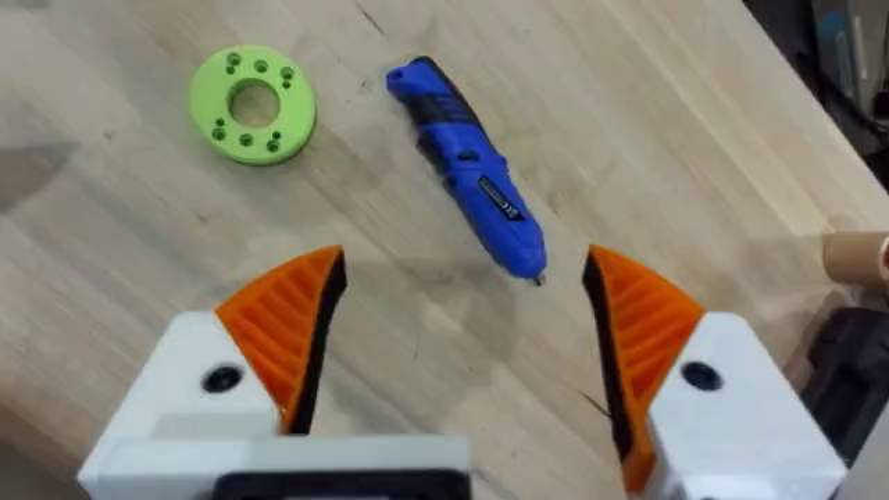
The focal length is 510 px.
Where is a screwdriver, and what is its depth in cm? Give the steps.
Position in the image: (467, 168)
Opposite edges: (446, 190), (501, 154)
Size in the image = √((501 - 446)² + (190 - 154)²) = 66 px
Physical size ≈ 5.3 cm
Depth = focal length × physical size / size in the image = 510 × 5.3 / 66 = 41.0 cm
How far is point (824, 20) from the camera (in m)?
1.497
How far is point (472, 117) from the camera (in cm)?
41.3
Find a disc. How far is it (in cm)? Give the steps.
Position in the image: (250, 103)
Opposite edges: (208, 59), (299, 149)
Size in the image = √((299 - 208)² + (149 - 59)²) = 128 px
Physical size ≈ 9.0 cm
Depth = focal length × physical size / size in the image = 510 × 9.0 / 128 = 35.9 cm
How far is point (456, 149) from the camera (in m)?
0.403
